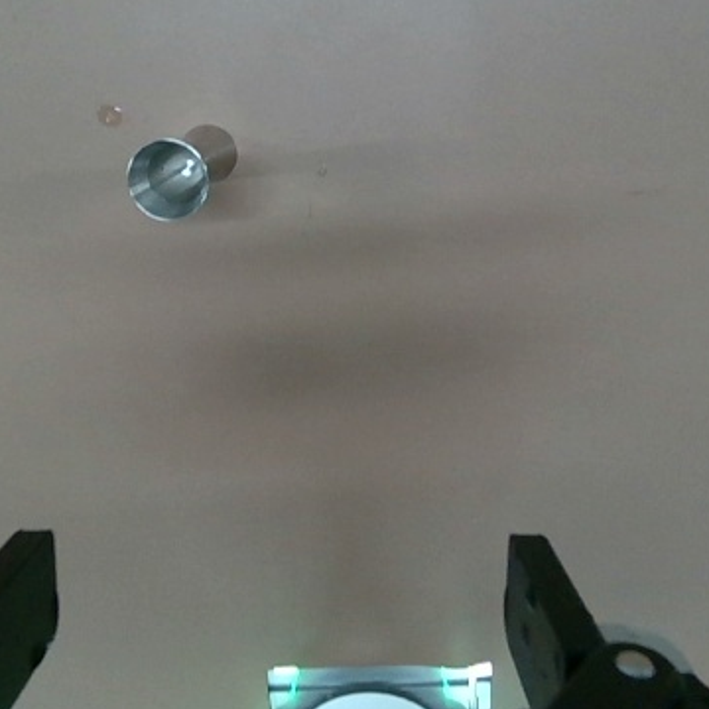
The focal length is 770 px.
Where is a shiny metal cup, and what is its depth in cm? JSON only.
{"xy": [172, 174], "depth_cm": 46.8}
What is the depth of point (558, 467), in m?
0.608
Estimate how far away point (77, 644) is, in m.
0.670
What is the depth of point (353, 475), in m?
0.616
